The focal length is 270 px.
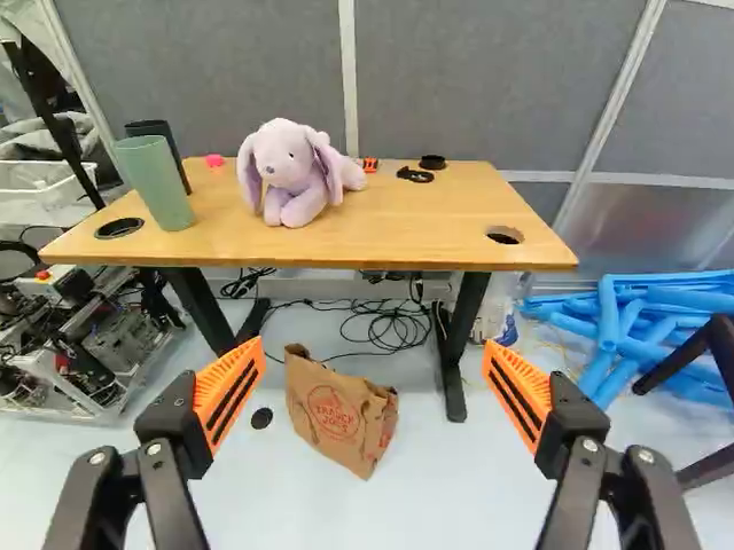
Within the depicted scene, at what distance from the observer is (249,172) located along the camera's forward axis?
0.537 meters

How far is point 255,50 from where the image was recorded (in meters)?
0.815

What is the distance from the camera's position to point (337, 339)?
4.099 ft

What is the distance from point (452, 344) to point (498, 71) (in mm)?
894

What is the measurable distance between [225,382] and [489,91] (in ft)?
3.515

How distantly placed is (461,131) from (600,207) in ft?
2.269

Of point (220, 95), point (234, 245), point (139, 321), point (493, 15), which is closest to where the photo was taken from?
point (234, 245)

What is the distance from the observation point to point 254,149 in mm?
508

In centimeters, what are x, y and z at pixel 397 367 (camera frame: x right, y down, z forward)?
(8.1, 33.7, 114.1)

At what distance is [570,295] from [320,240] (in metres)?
1.328

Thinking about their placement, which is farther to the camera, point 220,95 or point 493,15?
point 220,95

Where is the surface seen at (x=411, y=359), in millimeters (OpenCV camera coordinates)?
(142, 312, 1173)

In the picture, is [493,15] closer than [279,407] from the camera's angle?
Yes

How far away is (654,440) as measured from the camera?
923mm

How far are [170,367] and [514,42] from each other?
1.657 m

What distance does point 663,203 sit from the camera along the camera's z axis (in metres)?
1.106

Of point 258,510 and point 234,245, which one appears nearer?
point 234,245

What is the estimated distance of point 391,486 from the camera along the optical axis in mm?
822

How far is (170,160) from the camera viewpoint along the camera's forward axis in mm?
500

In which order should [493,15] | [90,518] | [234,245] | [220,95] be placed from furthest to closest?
[220,95] → [493,15] → [234,245] → [90,518]

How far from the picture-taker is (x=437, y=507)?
0.786 meters

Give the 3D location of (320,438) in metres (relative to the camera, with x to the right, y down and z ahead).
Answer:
(-0.182, 0.480, 0.864)

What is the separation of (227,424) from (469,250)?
48.9 centimetres
